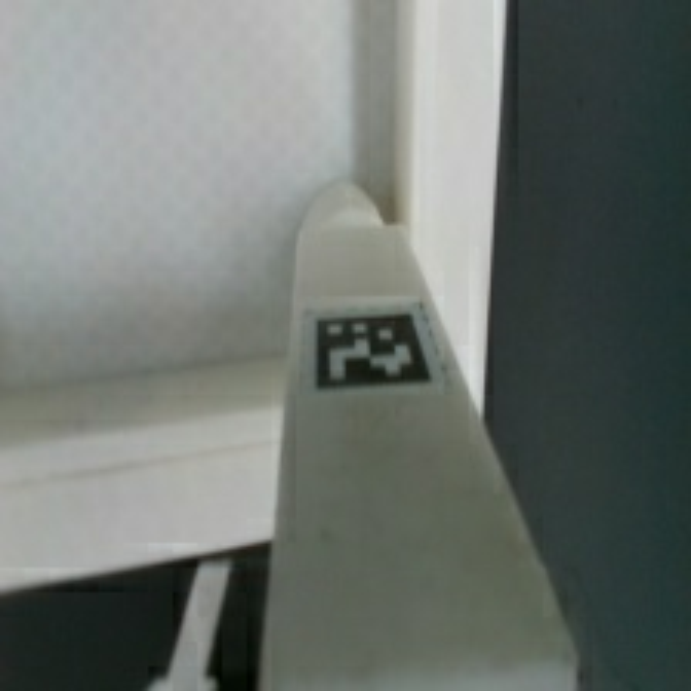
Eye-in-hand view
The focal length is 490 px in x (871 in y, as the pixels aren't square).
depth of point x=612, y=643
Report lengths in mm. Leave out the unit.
239
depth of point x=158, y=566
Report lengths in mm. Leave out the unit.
193
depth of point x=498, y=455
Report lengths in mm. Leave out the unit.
208
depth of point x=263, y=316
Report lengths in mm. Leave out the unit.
178
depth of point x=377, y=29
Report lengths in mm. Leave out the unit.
164
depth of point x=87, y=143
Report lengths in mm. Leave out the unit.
159
